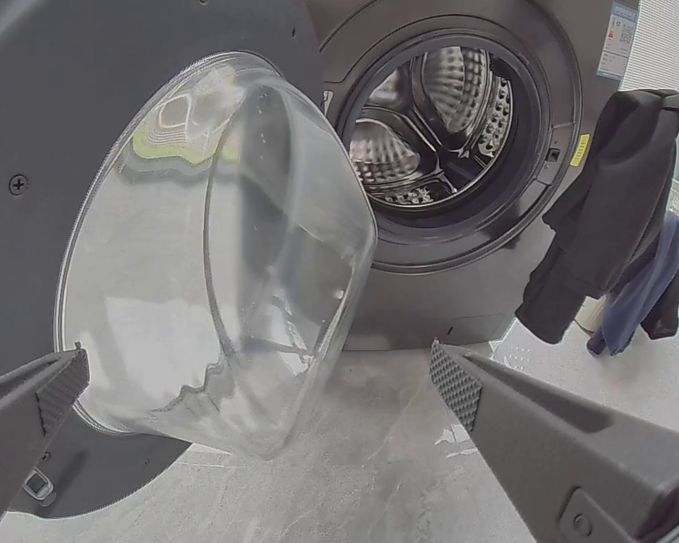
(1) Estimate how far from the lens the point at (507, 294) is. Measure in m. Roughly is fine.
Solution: Its depth is about 0.75 m.
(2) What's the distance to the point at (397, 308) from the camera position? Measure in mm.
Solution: I'd say 711 mm.
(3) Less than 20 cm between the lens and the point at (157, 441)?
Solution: no
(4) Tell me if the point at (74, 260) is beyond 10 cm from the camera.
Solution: yes
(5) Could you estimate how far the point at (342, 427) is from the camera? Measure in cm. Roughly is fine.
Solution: The camera is 68 cm from the point at (342, 427).
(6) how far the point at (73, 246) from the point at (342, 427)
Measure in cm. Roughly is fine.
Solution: roughly 63 cm
